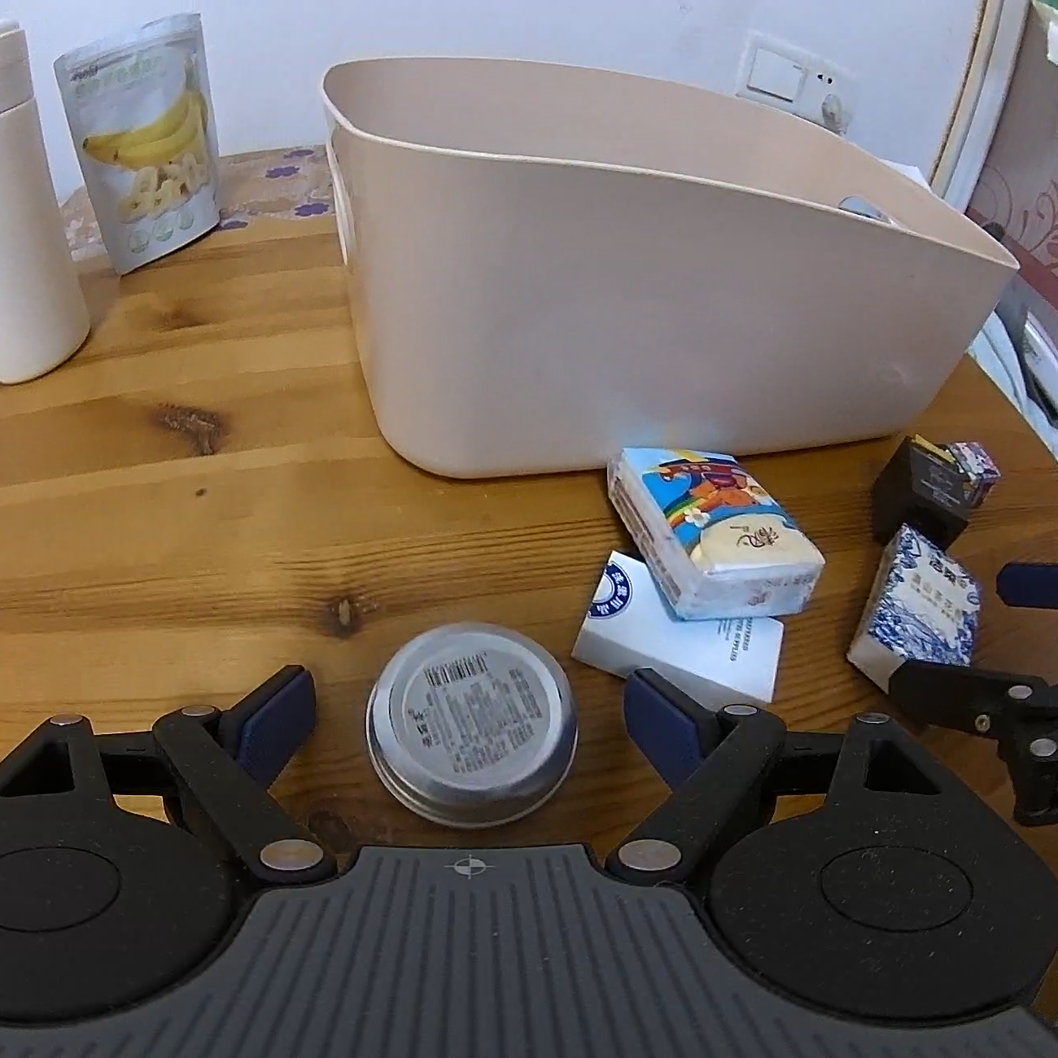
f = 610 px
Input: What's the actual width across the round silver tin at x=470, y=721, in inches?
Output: 2.0 inches
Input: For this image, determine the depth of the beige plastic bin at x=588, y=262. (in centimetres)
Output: 13.4 centimetres
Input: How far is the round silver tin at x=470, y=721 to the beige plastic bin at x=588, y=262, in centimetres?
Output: 11.3 centimetres
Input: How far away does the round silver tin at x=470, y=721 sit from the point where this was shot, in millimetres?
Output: 138 millimetres
